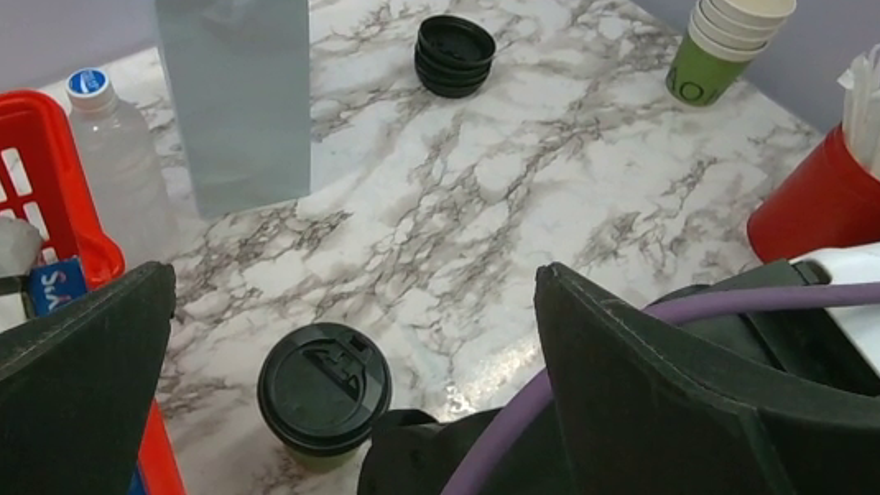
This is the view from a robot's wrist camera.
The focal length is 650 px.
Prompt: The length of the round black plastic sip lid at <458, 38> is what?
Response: 0.091 meters

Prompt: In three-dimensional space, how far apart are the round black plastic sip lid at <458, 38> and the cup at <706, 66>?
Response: 0.286 meters

